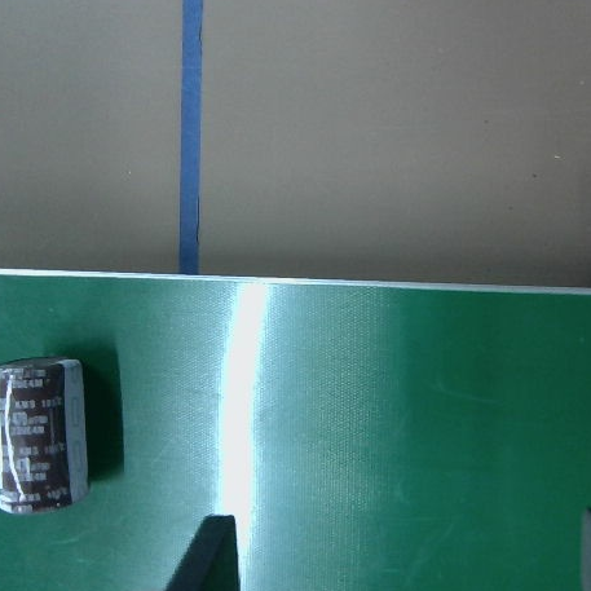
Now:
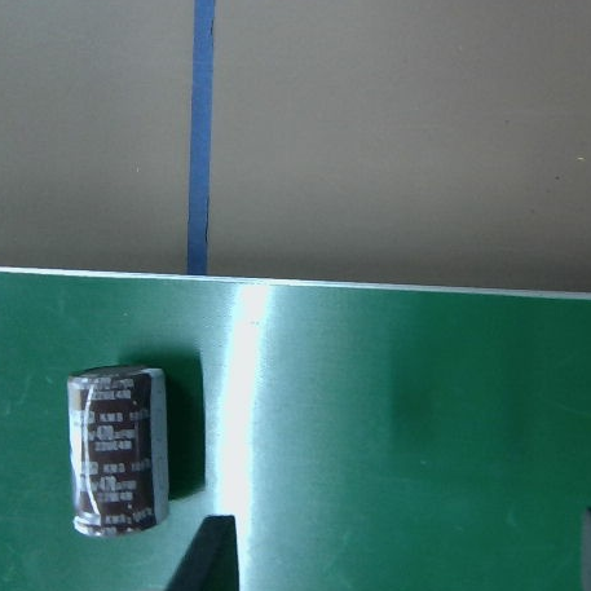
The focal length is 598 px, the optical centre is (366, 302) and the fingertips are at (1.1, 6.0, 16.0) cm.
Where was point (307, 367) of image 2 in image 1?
[298, 364]
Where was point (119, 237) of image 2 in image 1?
[112, 237]
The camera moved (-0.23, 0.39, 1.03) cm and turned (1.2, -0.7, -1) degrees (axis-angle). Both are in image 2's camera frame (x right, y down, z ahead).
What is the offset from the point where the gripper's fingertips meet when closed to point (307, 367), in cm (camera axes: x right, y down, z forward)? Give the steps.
Match in image 1: (298, 364)
Lens distortion: small
Without the rotation = (298, 364) rotated by (-1.2, 0.7, 1) degrees = (304, 375)
Parallax in y = 375 - 367 = 8 px, too small to triangulate
Depth by eye: about 21.1 cm
Right of the camera = (x - centre x) * depth / focal length = (307 - 366) * 21.1 / 598 = -2.1 cm
Down from the camera = (y - centre y) * depth / focal length = (367 - 302) * 21.1 / 598 = 2.3 cm
From the fingertips = (right, down, depth) - fingertips = (-2.1, 2.3, 21.1) - (1.1, 6.0, 16.0) = (-3.2, -3.7, 5.1) cm
Is that point where the fingertips would close? no
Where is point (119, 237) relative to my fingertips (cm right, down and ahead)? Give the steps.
Match in image 1: (112, 237)
Lens distortion: small
Without the rotation = (112, 237) rotated by (-1.2, 0.7, 1) degrees = (122, 246)
Parallax in y = 246 - 237 = 9 px, too small to triangulate
Depth by eye: about 29.3 cm
Right of the camera = (x - centre x) * depth / focal length = (119 - 366) * 29.3 / 598 = -12.1 cm
Down from the camera = (y - centre y) * depth / focal length = (237 - 302) * 29.3 / 598 = -3.2 cm
From the fingertips = (right, down, depth) - fingertips = (-12.1, -3.2, 29.3) - (1.1, 6.0, 16.0) = (-13.2, -9.2, 13.3) cm
Is that point where the fingertips would close? no
